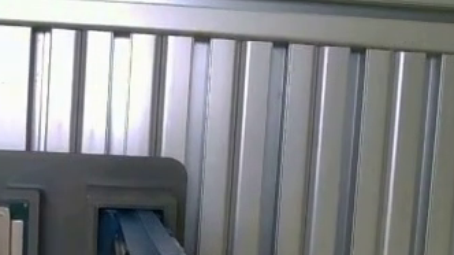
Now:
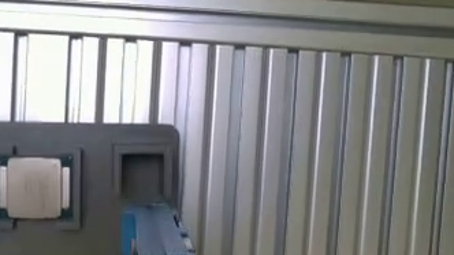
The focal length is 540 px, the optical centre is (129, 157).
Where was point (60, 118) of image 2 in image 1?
[19, 147]
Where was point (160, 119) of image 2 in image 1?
[164, 149]
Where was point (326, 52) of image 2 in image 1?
[404, 53]
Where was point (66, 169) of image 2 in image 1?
[18, 222]
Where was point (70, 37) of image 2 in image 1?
[33, 29]
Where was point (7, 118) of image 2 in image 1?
out of view
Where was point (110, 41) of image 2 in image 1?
[91, 35]
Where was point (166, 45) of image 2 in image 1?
[173, 41]
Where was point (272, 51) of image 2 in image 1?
[327, 50]
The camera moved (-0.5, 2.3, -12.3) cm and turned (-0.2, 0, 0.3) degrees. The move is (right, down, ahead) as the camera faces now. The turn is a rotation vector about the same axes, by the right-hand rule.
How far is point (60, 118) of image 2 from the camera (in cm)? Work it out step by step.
Same point in image 1: (19, 147)
Lens distortion: small
Without the rotation = (19, 147) rotated by (0.2, 0, -0.3) degrees = (19, 146)
Shift in x = 19 − 60 = -41 px
Pixels from centre = 19 − 129 = -110 px
Depth = (focal length × move right − pixels from centre × move ahead) / shift = (540 × (-0.5) − (-110) × (-12.3)) / (-41) = (-270 − 1353) / (-41) = -1623 / (-41) = 39.6 cm
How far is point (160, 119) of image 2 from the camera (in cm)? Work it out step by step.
Same point in image 1: (164, 149)
Lens distortion: small
Without the rotation = (164, 149) rotated by (0.2, 0, -0.3) degrees = (164, 147)
Shift in y = 147 − 119 = 28 px
Pixels from centre = 147 − 157 = -10 px
Depth = (focal length × move down − pixels from centre × move ahead) / shift = (540 × 2.3 − (-10) × (-12.3)) / 28 = (1242 − 123) / 28 = 1119 / 28 = 40.0 cm
